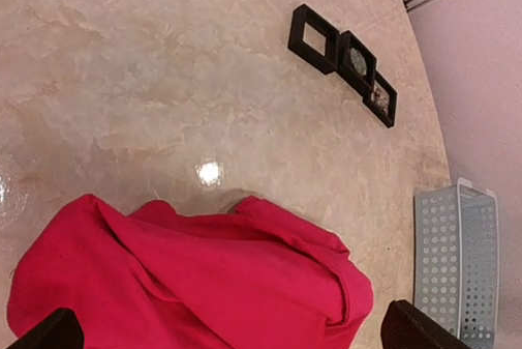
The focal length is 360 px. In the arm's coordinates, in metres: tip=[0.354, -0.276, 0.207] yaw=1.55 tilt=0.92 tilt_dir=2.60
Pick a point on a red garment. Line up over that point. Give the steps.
Red garment: at (247, 301)
Spot straight below the gripper: (115, 294)
Offset right in the picture ≈ 0.095 m
Offset up in the picture ≈ -0.008 m
Picture right, in the arm's axes = (cos(yaw), sin(yaw)) = (cos(1.55), sin(1.55)) = (0.021, 1.000)
Picture up, in the arm's axes = (-sin(yaw), cos(yaw)) = (-1.000, 0.021)
Move = offset right × picture right + offset up × picture up = 0.095 × (0.021, 1.000) + (-0.008) × (-1.000, 0.021) = (0.010, 0.095) m
Goal = tip + move = (0.354, -0.276) + (0.010, 0.095) = (0.364, -0.181) m
Distance to move = √(0.010² + 0.095²) = 0.096 m
Lined up before the move (within 0.02 m)? 0.096 ≥ 0.02, so no
